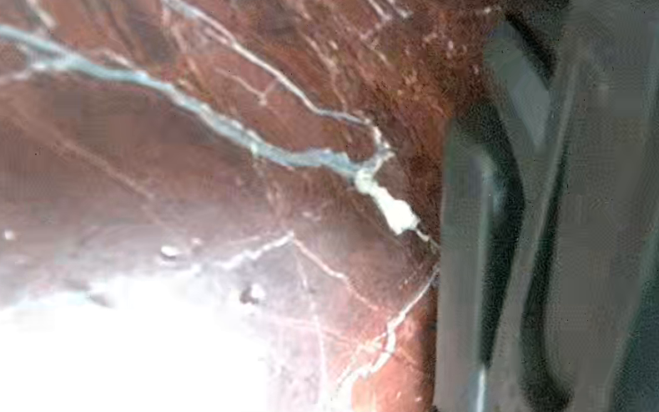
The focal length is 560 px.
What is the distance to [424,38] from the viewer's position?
0.375 ft

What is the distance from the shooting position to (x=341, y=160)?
0.118 metres

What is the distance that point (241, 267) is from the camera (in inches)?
4.71

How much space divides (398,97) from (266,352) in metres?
0.057

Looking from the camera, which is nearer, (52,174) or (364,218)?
(52,174)

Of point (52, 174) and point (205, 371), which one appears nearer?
point (52, 174)

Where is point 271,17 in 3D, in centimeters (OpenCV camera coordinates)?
(-0.9, -3.1, 10.3)

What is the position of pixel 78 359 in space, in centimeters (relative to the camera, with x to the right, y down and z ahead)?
(-4.0, 2.4, 11.6)

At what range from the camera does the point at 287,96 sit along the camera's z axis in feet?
0.360

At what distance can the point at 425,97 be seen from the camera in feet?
0.394

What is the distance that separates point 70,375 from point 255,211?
0.039m

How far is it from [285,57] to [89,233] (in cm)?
4.1

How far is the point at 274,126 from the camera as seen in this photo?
0.364 feet

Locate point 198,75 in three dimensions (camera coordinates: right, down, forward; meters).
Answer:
(-0.020, -0.021, 0.103)

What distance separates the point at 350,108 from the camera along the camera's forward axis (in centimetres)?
11.5

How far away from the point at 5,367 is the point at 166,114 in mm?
45

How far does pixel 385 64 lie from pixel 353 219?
0.032 m

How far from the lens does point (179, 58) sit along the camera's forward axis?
0.333ft

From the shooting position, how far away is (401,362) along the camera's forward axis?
0.479 ft

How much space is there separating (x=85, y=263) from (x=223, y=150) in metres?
0.027
